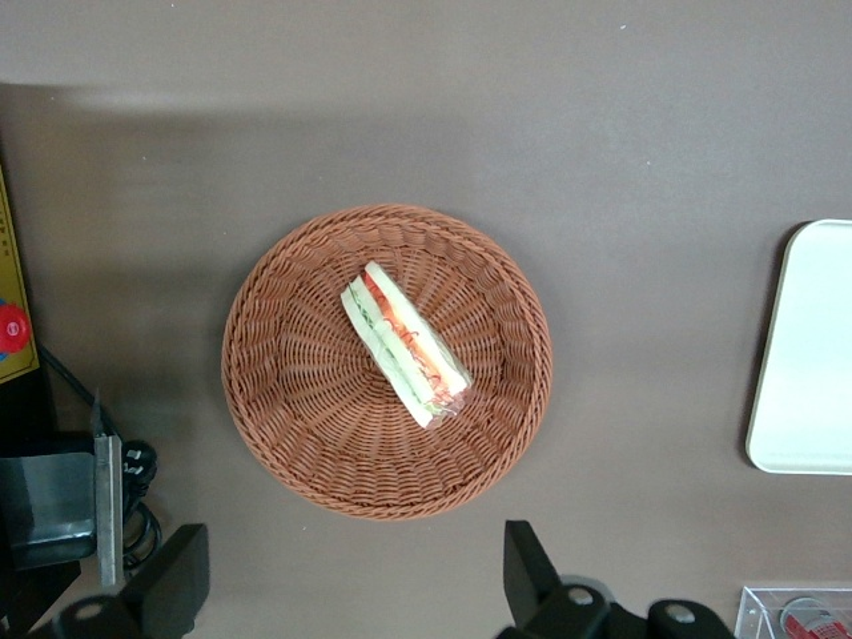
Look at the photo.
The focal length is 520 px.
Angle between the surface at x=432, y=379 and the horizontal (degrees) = 34
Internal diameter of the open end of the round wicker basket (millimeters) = 273
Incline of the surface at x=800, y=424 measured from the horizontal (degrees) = 1
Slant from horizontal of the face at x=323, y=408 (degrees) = 3
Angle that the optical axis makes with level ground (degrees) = 78
